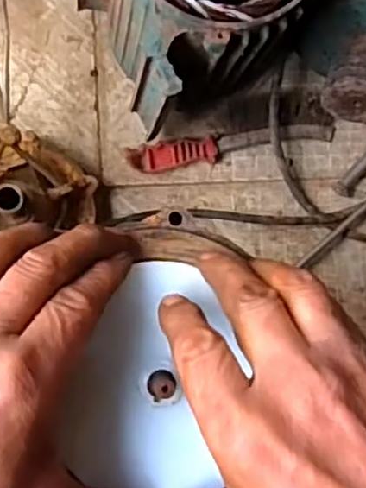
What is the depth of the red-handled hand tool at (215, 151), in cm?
70.3
